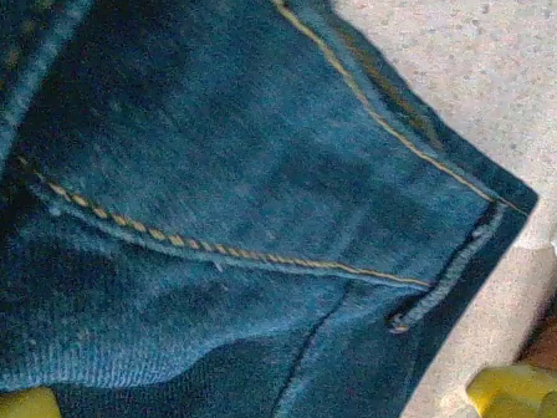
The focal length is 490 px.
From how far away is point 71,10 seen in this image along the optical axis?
0.241ft

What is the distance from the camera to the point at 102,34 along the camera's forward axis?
84 mm

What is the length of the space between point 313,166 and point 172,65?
47 mm

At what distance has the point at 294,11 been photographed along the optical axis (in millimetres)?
108

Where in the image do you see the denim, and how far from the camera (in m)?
(214, 189), 0.106 m

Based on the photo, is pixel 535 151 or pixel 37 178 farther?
pixel 535 151

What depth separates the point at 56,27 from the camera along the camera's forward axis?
7.3 cm

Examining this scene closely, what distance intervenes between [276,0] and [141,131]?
4.2cm

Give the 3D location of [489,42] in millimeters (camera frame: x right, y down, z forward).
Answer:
(98, -77, 226)

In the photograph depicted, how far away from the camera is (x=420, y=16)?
179 mm

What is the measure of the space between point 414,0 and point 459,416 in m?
0.379

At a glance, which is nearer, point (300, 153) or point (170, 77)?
point (170, 77)

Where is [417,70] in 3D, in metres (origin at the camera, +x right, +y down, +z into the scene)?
(0.054, -0.054, 0.190)

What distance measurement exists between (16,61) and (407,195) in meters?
0.113

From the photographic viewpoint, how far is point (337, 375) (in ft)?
0.545

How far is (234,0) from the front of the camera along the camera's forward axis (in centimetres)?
9.9

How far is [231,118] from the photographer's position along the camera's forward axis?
0.105 meters

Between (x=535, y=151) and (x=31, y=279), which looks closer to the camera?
(x=31, y=279)
